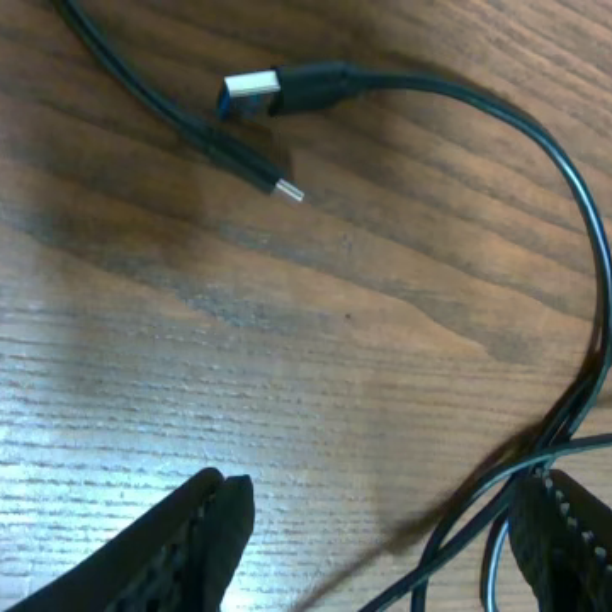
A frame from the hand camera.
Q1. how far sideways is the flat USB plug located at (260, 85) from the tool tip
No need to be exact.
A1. left: 3cm

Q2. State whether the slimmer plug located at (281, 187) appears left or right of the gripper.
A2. left

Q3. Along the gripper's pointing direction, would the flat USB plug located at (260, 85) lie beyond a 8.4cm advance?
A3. no

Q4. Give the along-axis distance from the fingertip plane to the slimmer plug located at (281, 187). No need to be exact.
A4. approximately 7cm

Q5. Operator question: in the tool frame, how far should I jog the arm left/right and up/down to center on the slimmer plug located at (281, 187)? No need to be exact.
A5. left: 3cm and up: 4cm

